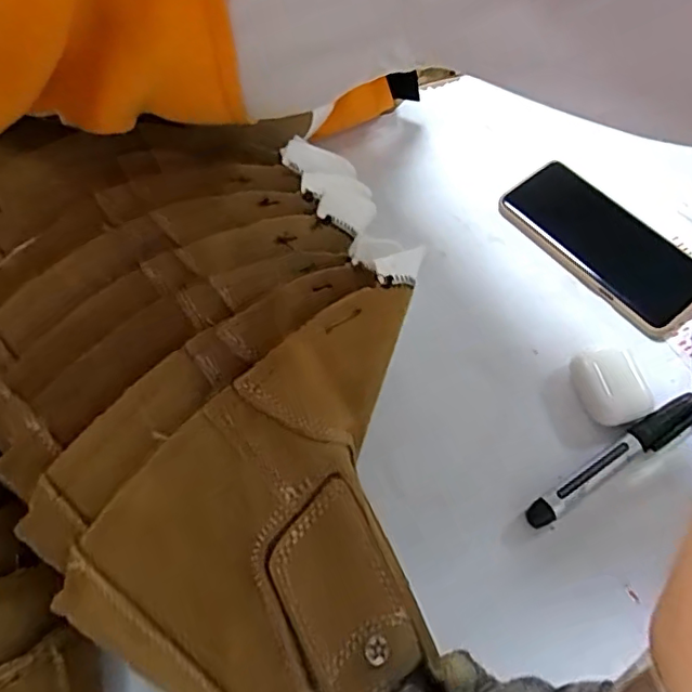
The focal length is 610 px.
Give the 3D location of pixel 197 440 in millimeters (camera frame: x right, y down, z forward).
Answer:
(-55, 33, 252)

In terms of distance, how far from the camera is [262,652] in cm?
25.0

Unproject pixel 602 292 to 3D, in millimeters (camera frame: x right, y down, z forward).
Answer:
(195, -41, 451)

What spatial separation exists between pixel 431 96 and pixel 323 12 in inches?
16.07

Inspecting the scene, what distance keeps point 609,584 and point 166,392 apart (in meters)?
0.278

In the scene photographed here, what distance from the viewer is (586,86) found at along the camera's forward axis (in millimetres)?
170

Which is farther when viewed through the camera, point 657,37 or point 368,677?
point 368,677

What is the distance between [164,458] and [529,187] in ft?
1.187

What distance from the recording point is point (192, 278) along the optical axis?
0.930 ft

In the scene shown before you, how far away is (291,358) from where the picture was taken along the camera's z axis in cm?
27.5

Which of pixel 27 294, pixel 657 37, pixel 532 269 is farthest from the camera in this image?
pixel 532 269

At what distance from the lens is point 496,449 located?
0.408m

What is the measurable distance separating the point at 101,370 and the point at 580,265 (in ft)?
1.136

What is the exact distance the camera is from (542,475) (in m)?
0.399

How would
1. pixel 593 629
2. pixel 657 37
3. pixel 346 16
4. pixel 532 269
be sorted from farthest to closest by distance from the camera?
pixel 532 269 > pixel 593 629 > pixel 346 16 > pixel 657 37

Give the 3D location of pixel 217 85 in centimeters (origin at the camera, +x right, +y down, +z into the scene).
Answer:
(-5.2, -10.7, 23.9)

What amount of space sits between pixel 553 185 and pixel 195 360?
354 millimetres

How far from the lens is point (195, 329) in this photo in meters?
0.271

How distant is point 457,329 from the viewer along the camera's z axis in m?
0.449

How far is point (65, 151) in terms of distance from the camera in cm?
32.0

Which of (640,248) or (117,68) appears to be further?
(640,248)

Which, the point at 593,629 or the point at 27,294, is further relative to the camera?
the point at 593,629

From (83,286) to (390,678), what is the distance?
0.646 ft
